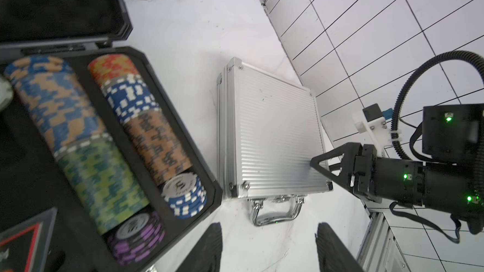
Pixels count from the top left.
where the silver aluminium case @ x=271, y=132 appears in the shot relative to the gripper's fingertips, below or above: Above
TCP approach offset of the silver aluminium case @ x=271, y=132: 20.0 cm
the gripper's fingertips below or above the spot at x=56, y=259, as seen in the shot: Above
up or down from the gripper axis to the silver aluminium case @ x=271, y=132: Down
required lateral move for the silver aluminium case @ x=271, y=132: Right
